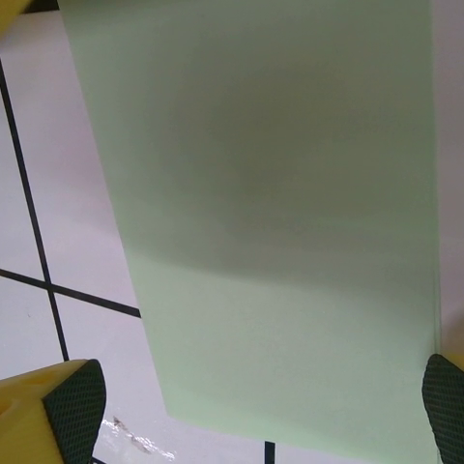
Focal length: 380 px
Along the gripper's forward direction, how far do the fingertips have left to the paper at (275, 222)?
That'd be 3 cm.
